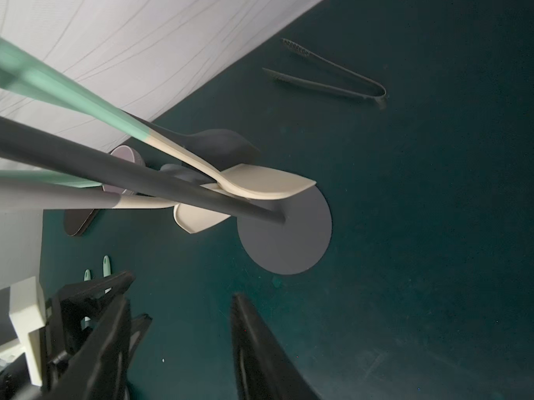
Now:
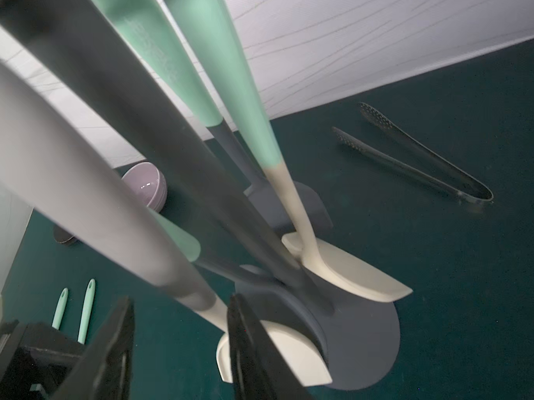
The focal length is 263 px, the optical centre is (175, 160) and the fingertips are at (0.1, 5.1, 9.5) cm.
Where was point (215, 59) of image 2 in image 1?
[67, 99]
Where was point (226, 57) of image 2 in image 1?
[72, 96]
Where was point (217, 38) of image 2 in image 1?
[59, 92]
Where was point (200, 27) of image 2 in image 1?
[45, 89]
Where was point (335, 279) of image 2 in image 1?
[244, 195]
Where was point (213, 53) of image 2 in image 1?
[63, 99]
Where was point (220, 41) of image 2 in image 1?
[63, 92]
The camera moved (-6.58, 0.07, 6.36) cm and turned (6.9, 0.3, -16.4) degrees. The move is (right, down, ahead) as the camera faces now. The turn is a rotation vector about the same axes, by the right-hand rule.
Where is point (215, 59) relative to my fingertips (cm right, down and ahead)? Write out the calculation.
In image 1: (67, 99)
Lens distortion: small
Corrected for the turn = (67, 99) rotated by (-6.9, -0.3, 16.4) degrees = (85, 104)
Disparity in x = 85 - 215 = -130 px
Pixels from centre = 85 - 175 = -90 px
Depth = (focal length × move right - pixels from centre × move ahead) / disparity = (263 × (-6.58) - (-90) × 6.36) / (-130) = (-1730.54 - (-572.4)) / (-130) = -1158.14 / (-130) = 8.9 cm
Right of the camera ≈ 1.3 cm
Down from the camera ≈ -3.2 cm
From the fingertips = (right, down, depth) - fingertips = (1.3, -3.2, 8.9) - (0.1, 5.1, 9.5) = (1.2, -8.3, -0.6) cm
Between the fingers? no
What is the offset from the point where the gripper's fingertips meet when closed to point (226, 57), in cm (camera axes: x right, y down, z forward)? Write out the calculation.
In image 1: (72, 96)
Lens distortion: small
Corrected for the turn = (72, 96) rotated by (-6.9, -0.3, 16.4) degrees = (91, 103)
Disparity in x = 91 - 226 = -135 px
Pixels from centre = 91 - 175 = -84 px
Depth = (focal length × move right - pixels from centre × move ahead) / disparity = (263 × (-6.58) - (-84) × 6.36) / (-135) = (-1730.54 - (-534.24)) / (-135) = -1196.3 / (-135) = 8.9 cm
Right of the camera ≈ 1.7 cm
Down from the camera ≈ -3.3 cm
From the fingertips = (right, down, depth) - fingertips = (1.7, -3.3, 8.9) - (0.1, 5.1, 9.5) = (1.6, -8.4, -0.6) cm
Between the fingers? no
